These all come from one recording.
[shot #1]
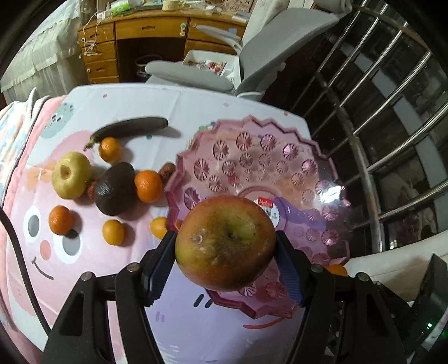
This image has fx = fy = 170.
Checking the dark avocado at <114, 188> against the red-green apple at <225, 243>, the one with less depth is the red-green apple.
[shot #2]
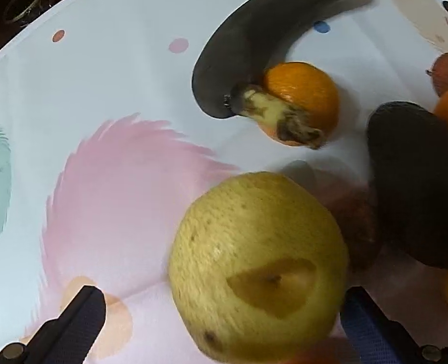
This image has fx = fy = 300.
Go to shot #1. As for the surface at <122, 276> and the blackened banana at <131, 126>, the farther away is the blackened banana at <131, 126>.
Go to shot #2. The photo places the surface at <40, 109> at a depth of 0.182 meters.
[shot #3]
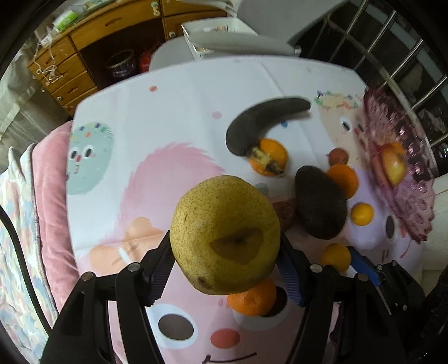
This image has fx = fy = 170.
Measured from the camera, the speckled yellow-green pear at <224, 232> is 0.079 meters away.
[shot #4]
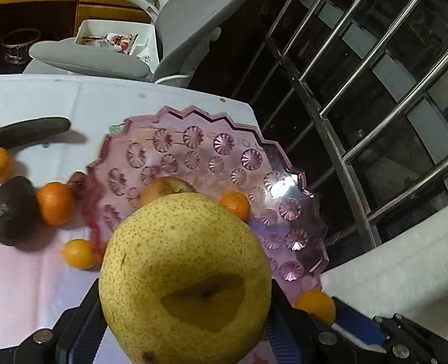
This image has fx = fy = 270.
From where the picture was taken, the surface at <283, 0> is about 0.640 meters away.
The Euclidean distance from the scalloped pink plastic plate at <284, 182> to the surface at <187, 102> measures 0.222 meters.
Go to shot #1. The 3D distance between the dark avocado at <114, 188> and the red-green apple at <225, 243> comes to 0.169 meters.
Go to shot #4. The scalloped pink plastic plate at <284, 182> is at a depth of 0.360 meters.
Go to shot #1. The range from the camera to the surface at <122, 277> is 0.061 meters.
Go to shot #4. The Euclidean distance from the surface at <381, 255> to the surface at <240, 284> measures 0.232 meters.
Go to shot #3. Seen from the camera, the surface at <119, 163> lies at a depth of 0.185 meters.
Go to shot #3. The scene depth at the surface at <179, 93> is 0.214 meters.
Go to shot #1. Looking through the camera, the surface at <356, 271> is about 0.185 meters away.
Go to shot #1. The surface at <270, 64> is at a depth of 0.354 meters.
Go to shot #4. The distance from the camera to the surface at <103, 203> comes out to 0.229 meters.
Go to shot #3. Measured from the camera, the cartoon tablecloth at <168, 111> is 0.206 meters away.
